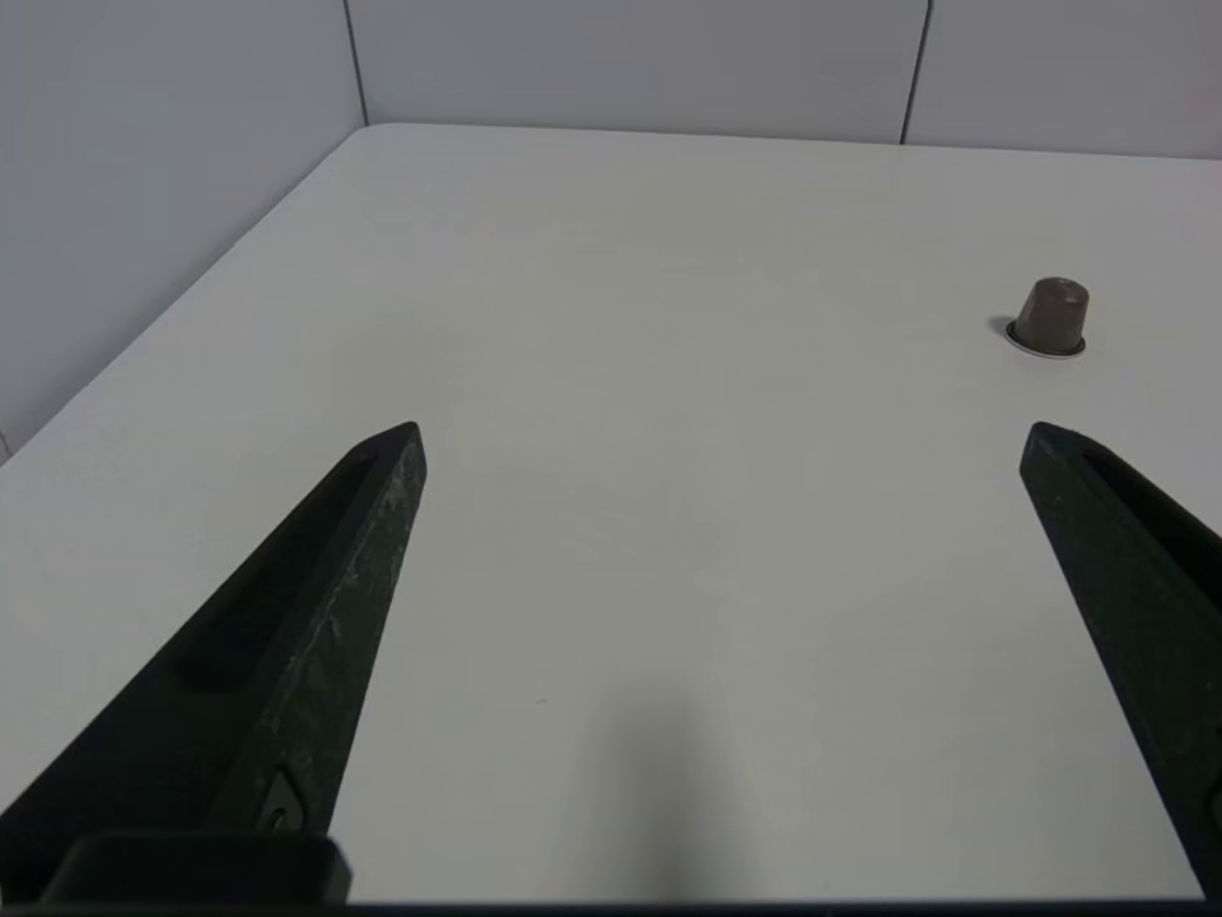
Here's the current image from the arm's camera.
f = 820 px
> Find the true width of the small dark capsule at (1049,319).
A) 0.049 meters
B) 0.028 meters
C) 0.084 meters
B) 0.028 meters
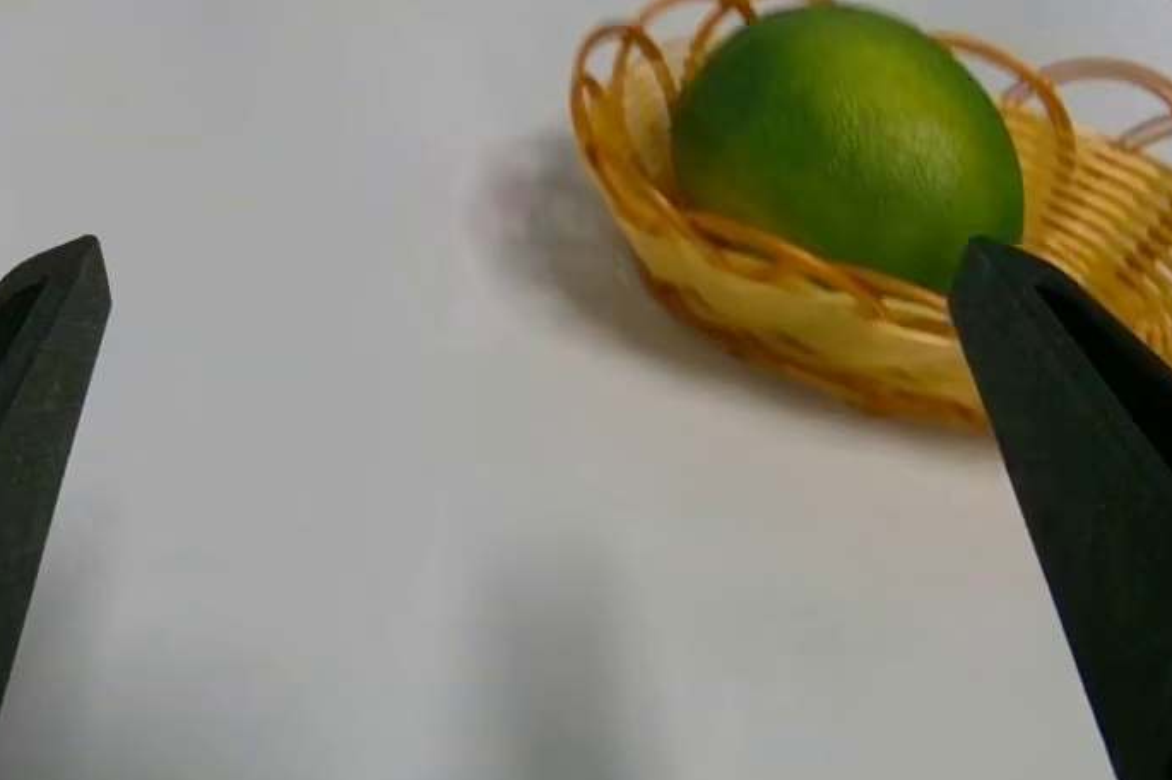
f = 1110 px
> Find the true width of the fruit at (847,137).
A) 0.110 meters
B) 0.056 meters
B) 0.056 meters
